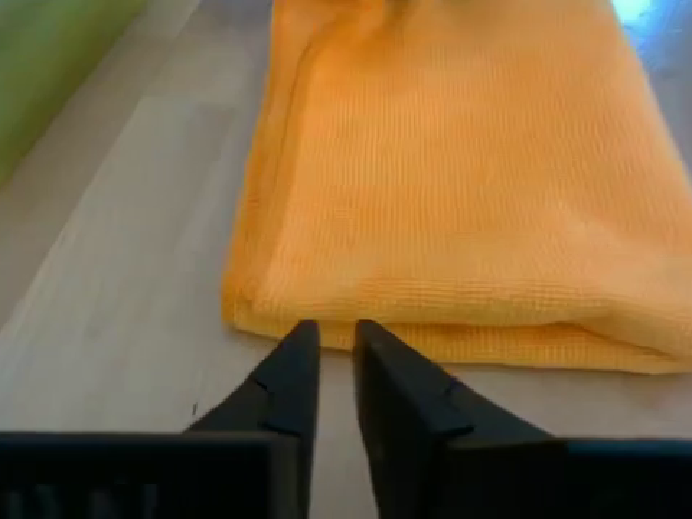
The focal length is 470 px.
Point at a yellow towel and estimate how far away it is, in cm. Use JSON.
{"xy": [470, 211], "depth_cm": 15.3}
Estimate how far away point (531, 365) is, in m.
0.137
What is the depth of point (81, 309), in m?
0.158
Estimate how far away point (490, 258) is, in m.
0.140
